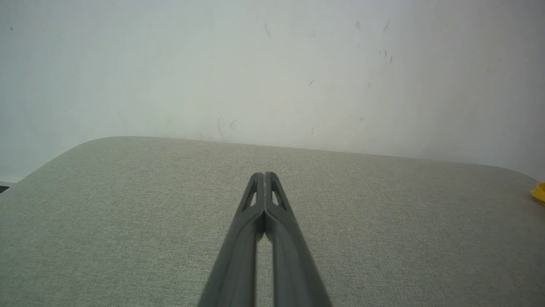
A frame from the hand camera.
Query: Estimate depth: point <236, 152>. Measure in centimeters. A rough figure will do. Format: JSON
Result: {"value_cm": 43}
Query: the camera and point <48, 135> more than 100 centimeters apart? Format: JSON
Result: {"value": false}
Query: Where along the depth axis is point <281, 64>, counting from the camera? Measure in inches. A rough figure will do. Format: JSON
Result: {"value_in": 20}
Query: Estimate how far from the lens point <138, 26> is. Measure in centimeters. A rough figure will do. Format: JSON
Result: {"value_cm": 48}
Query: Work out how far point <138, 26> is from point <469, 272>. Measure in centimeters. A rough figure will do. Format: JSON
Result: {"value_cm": 72}
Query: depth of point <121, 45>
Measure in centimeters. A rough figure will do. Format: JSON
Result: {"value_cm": 50}
